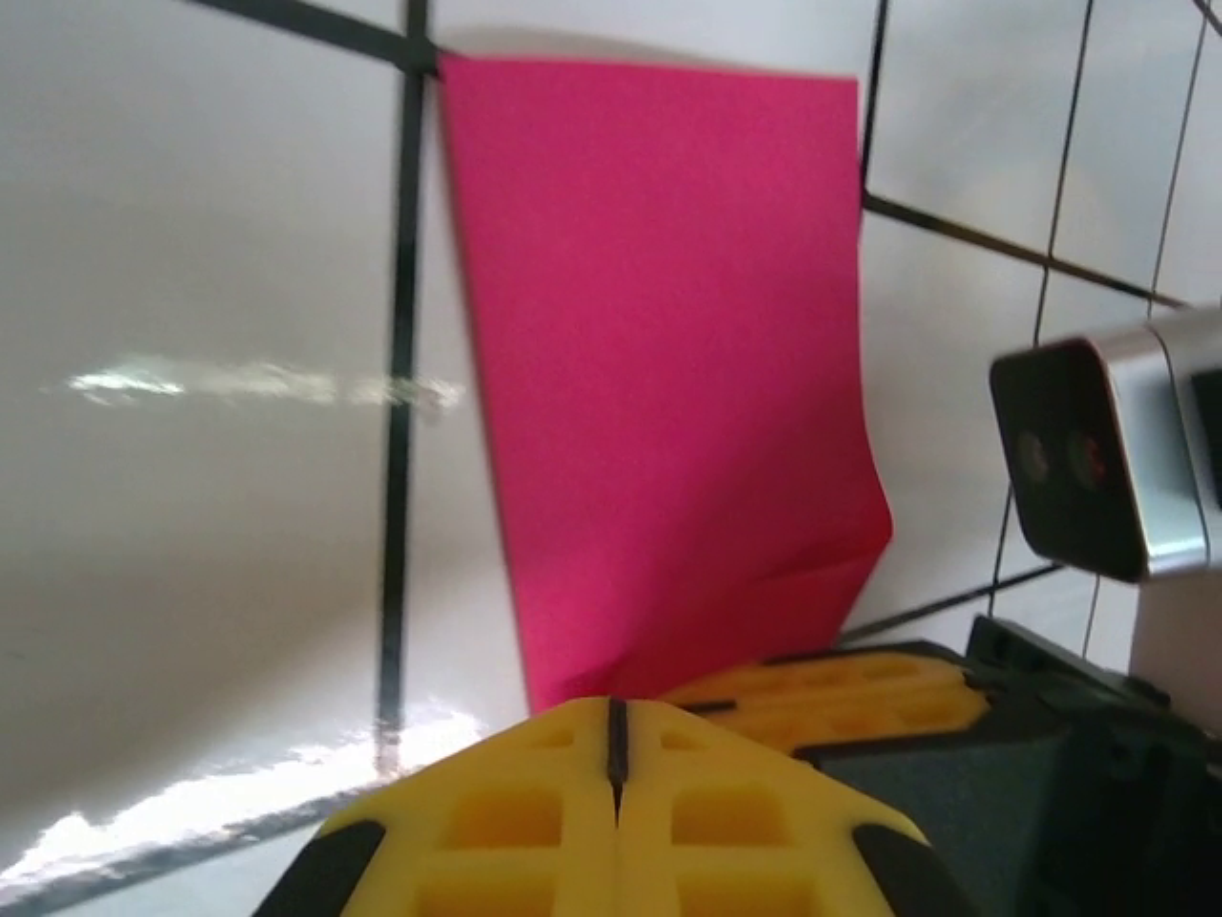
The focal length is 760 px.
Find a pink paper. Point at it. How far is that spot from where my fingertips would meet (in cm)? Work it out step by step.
Where the fingertips would meet: pixel (618, 738), depth ~ 9.4 cm
Pink paper: pixel (659, 218), depth ~ 12.3 cm
Ahead = object depth - fingertip depth = 12.3 - 9.4 = 2.9 cm
Right of the fingertips ~ 0.7 cm
Down from the fingertips ~ -7.4 cm
Distance = sqrt(ahead**2 + right**2 + down**2) = sqrt(2.9**2 + 0.7**2 + (-7.4)**2) = 8.0 cm
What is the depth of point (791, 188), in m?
0.143
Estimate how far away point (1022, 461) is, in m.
0.147
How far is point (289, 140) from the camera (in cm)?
8.6
